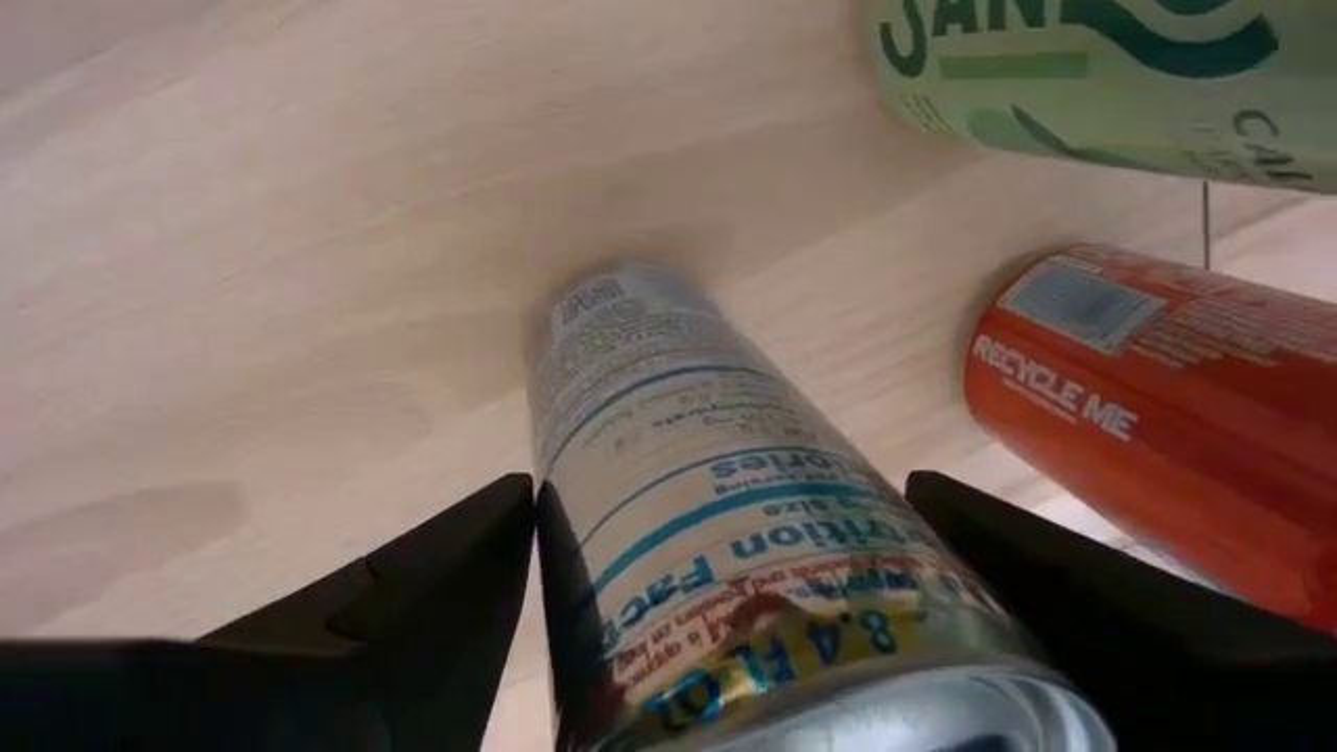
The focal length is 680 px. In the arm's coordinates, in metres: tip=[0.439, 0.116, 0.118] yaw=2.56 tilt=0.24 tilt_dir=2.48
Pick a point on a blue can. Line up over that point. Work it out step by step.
Blue can: pixel (700, 491)
Spot straight below the gripper: (632, 340)
Gap right in the image: about -0.013 m (measured in the arm's xy plane; from this camera angle, the point appears right of the landing spot)
Gap up in the image: about 0.018 m (measured in the arm's xy plane; from this camera angle, the point appears below the landing spot)
Image right, in the arm's axes = (cos(yaw), sin(yaw)) = (cos(2.56), sin(2.56)) = (-0.836, 0.549)
Image up, in the arm's axes = (-sin(yaw), cos(yaw)) = (-0.549, -0.836)
Move = gap right * image right + gap up * image up = -0.013 * (-0.836, 0.549) + 0.018 * (-0.549, -0.836) = (0.001, -0.022) m
Target = tip + move = (0.439, 0.116) + (0.001, -0.022) = (0.440, 0.094) m
Length of the move = sqrt(0.001^2 + (-0.022)^2) = 0.022 m
Lined up already (within 0.02 m)? 0.022 >= 0.02, so no
